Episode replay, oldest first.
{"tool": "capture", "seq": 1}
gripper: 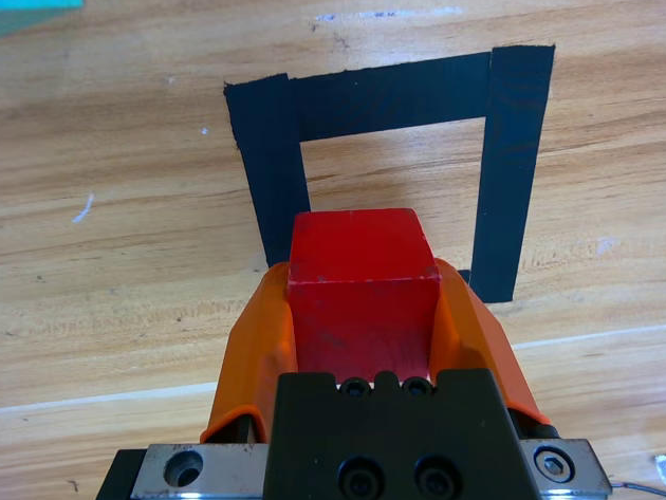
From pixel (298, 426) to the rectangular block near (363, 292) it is 1.8 inches.
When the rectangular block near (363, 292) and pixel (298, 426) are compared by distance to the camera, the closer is pixel (298, 426).
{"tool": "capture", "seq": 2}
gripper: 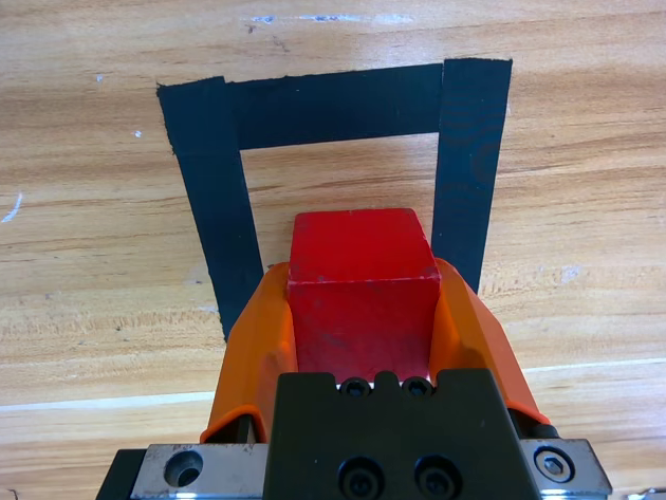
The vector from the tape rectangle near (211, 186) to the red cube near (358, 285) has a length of 2.5 inches.
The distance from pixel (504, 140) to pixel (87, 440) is 9.1 inches.
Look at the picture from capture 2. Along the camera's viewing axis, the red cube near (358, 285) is 4.2 inches out.
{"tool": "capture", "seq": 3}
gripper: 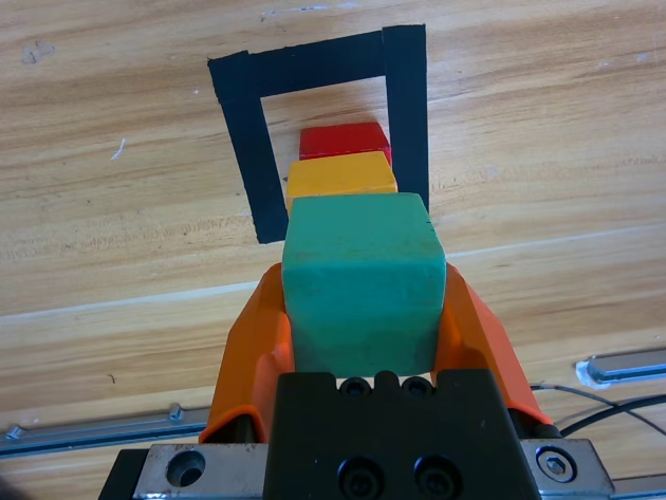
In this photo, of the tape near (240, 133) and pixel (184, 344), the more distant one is pixel (184, 344).
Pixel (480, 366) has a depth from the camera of 3.7 inches.
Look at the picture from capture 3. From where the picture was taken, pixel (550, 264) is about 10.5 inches away.
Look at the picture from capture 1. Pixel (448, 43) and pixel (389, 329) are 3.4 inches apart.
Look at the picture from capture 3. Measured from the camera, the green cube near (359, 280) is 4.1 inches away.
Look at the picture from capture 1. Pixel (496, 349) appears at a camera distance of 3.8 inches.
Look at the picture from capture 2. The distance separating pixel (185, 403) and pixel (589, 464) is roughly 6.6 inches.
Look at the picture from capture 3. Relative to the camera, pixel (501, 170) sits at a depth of 9.1 inches.
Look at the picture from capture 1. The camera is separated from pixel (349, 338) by 4.6 inches.
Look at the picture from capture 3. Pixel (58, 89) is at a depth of 7.8 inches.
